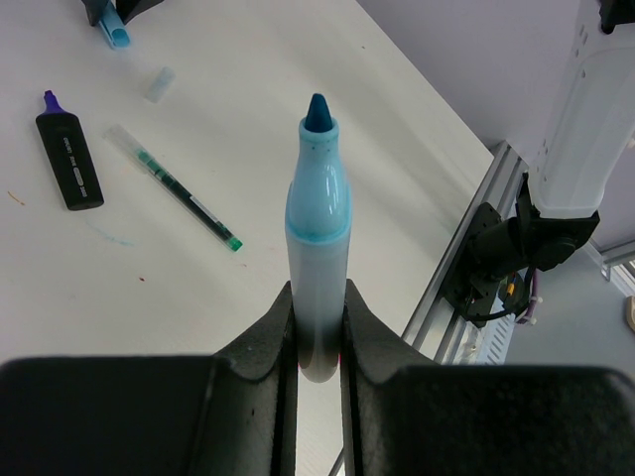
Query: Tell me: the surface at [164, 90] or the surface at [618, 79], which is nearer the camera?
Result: the surface at [618, 79]
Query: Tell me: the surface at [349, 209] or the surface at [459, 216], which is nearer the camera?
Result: the surface at [349, 209]
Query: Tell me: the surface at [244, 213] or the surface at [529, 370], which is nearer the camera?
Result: the surface at [529, 370]
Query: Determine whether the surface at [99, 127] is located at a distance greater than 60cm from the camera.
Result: no
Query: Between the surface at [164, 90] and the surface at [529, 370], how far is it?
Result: 39.8cm
